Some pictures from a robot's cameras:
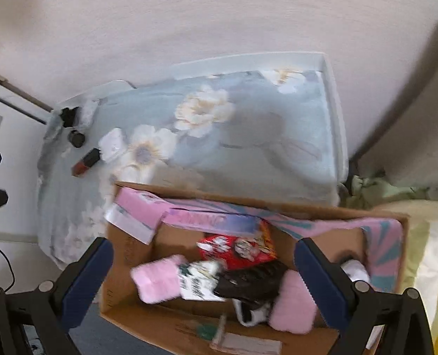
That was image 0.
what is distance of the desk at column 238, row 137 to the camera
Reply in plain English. The depth is 12.2 in.
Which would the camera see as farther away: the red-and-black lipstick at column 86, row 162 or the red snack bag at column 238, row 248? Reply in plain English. My answer is the red-and-black lipstick.
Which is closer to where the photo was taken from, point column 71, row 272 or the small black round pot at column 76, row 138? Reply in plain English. Point column 71, row 272 is nearer.
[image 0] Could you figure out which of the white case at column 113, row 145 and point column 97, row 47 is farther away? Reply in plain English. It would be the white case at column 113, row 145.
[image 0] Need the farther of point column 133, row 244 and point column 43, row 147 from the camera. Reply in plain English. Point column 43, row 147, by depth.
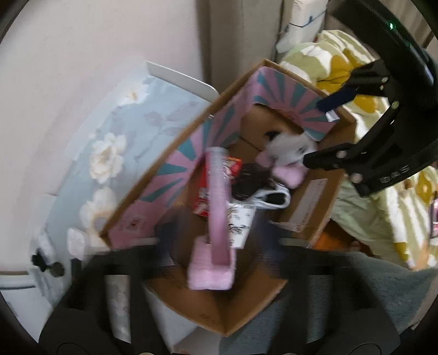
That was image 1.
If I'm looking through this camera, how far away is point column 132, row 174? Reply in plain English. Around 11.0 in.
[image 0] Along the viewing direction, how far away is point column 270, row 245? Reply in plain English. I'd estimate 9.7 in.
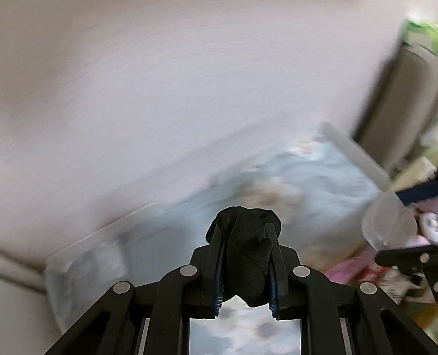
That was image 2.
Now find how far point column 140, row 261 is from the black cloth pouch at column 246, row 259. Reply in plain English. 13.6 in or so.
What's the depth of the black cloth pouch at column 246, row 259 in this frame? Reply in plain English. Approximately 3.6 in.
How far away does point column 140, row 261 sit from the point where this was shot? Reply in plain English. Point column 140, row 261 sits about 14.6 in away.
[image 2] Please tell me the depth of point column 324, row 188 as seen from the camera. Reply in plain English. Maybe 16.4 in.
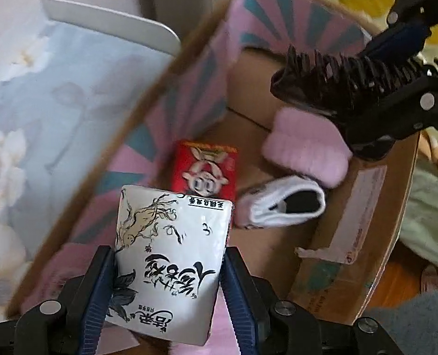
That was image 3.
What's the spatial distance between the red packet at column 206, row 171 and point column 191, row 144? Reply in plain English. About 1.0 in.
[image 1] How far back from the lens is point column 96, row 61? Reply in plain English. It's roughly 7.6 in from the lens.
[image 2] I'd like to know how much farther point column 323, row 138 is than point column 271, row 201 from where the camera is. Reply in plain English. Something like 2.6 in.
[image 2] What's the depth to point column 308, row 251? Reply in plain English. 13.9 in from the camera.
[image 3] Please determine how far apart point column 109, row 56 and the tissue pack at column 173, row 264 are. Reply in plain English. Close to 10.6 in.
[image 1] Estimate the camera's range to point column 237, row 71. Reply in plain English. Maybe 17.8 in.
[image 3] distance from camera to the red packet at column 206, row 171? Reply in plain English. Around 9.1 in.
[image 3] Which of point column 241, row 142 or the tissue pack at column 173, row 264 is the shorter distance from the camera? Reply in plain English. Closer: the tissue pack at column 173, row 264
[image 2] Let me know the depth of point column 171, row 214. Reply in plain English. Its depth is about 16.6 in.
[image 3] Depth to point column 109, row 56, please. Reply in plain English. It's about 11.3 in away.
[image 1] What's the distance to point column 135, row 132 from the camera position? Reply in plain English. It's about 11.9 in away.
